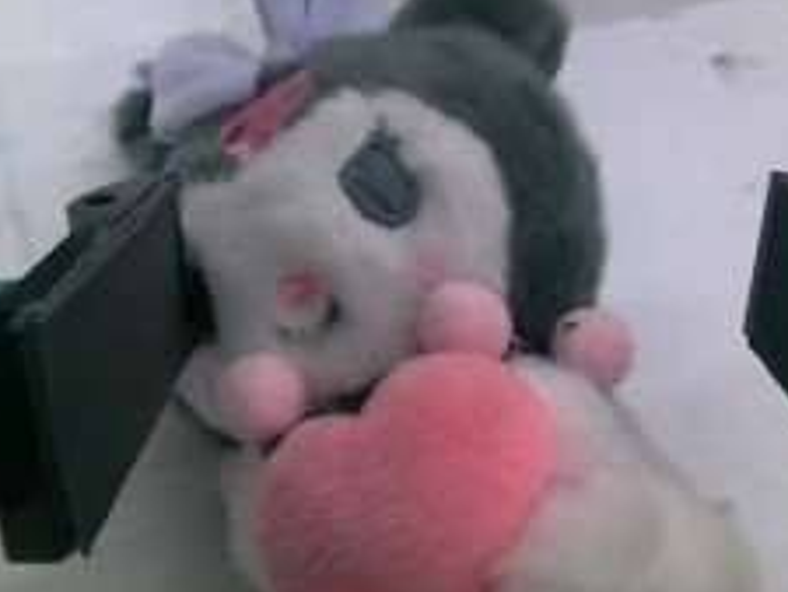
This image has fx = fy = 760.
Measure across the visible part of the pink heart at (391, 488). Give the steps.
True span ~ 2.5 cm
Edge pixels: (266, 482), (538, 496)
Span in pixels = sqrt((538 - 266)**2 + (496 - 482)**2) = 272 px
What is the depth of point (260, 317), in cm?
8.2
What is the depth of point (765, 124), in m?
0.18
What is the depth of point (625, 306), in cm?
14.8
